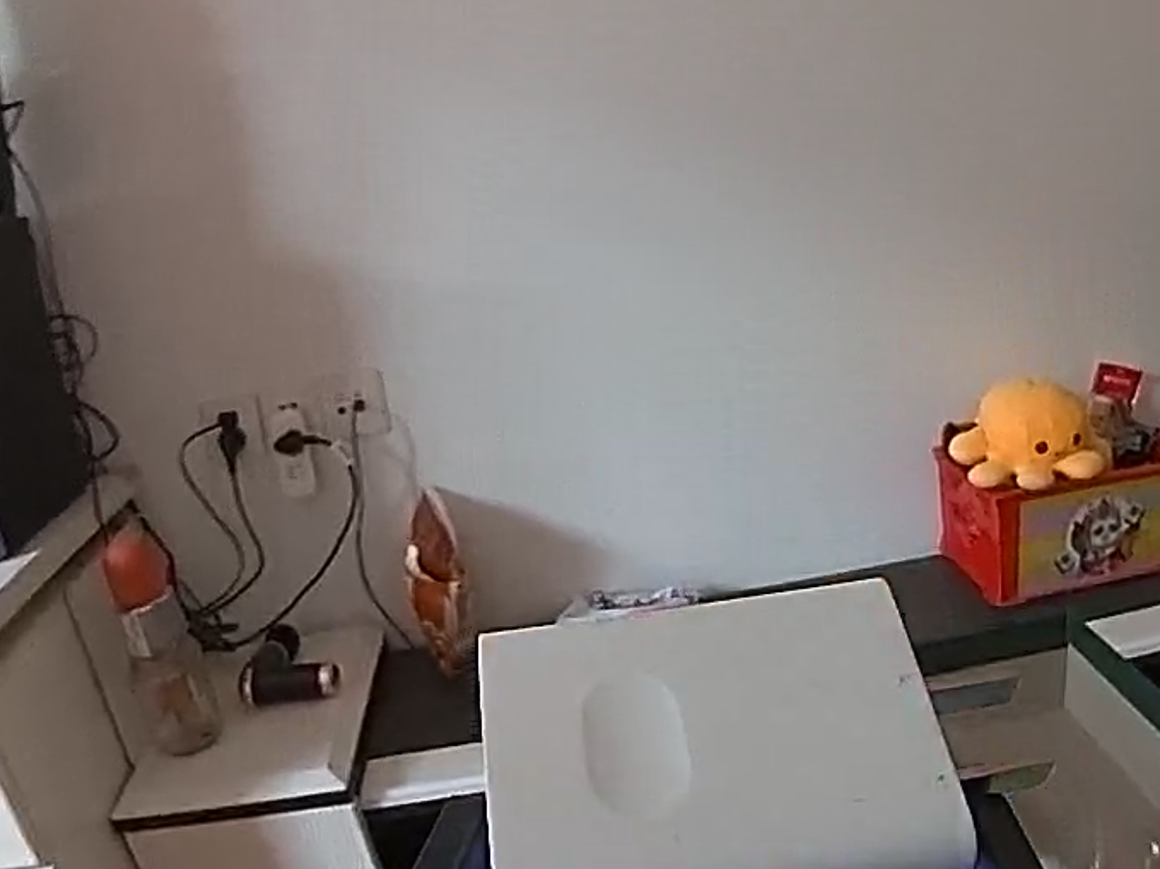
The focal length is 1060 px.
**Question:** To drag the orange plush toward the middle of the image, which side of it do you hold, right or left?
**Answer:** left

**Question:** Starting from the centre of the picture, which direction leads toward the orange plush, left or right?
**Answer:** right

